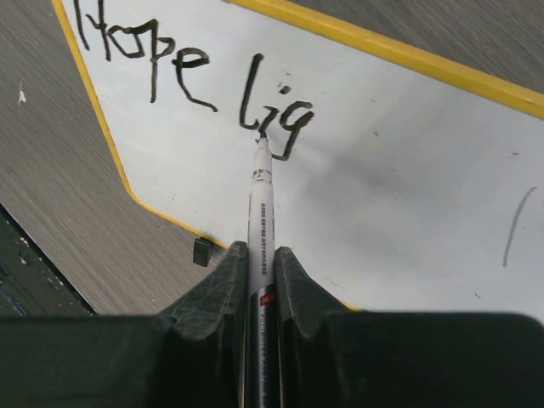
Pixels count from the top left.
[request] how about point [190, 118], is it farther than 10 in from the camera
Write 1 for yes and 0 for no.
[reply] 0
[request] In this photo, does point [320, 20] lie less than 4 in from the point the shot was taken from? Write 1 for yes and 0 for no.
[reply] 0
[request] Camera-to-point [359, 94] range (inches)?
[reply] 5.8
[request] Quick one: point [60, 220] nearer the lens than point [415, 186]? Write 1 for yes and 0 for no.
[reply] 0
[request] How do point [82, 212] and point [501, 166] compare, which is closer to the camera?
[reply] point [501, 166]
